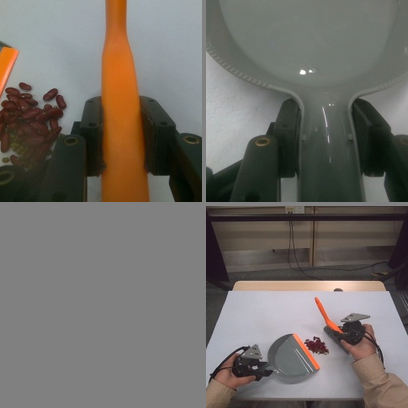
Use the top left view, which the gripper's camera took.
**Which is further into the scene, the surface at (62, 40) or the surface at (197, 82)?**
the surface at (62, 40)

**Tell me how far into the scene the surface at (54, 37) sits, measured from the camera.**
9.0 inches

**Does the surface at (3, 120) fall at a range of less than 10 inches from the camera? True or false?**
true

**Tell me how far into the scene the surface at (38, 19) sits, measured from the camera.**
9.7 inches

**Between the surface at (28, 152) and the surface at (145, 43), what's closest to the camera?**
the surface at (28, 152)

**Between the surface at (3, 120) and the surface at (28, 152), how far is it?**
1.5 inches

